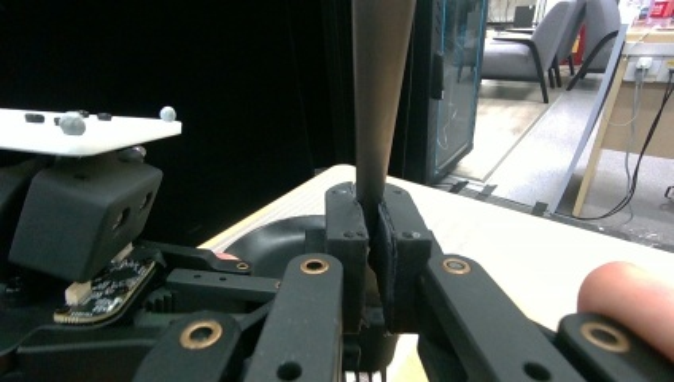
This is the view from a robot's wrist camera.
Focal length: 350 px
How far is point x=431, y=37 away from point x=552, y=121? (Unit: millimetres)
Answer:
My estimate is 1745 millimetres.
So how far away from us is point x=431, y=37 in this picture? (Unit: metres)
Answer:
Point x=431, y=37 sits about 1.301 metres away.
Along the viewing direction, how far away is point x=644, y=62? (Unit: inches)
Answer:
45.3 inches.
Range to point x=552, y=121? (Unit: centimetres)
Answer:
253.1 centimetres.
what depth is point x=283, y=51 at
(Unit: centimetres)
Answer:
Close to 132.9 centimetres.
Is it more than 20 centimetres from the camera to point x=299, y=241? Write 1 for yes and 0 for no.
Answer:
1
